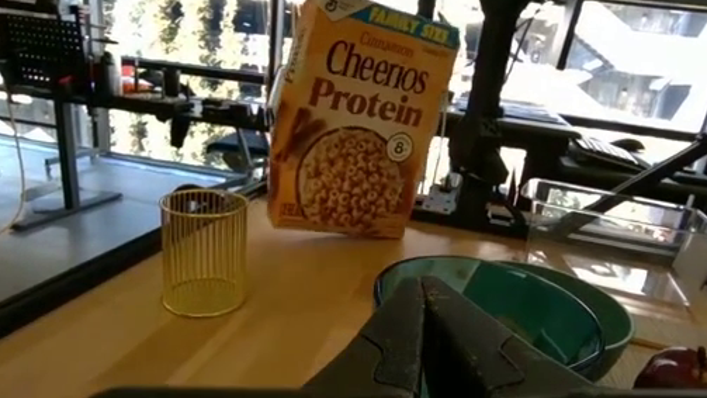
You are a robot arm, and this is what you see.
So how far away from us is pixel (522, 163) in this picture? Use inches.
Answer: 42.6 in.
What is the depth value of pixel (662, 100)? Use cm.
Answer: 316.8 cm.
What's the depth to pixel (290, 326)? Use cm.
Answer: 43.1 cm.
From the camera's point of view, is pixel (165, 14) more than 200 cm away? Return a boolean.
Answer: True
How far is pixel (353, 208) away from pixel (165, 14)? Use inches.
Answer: 142.9 in.
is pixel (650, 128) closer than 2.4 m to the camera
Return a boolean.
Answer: False
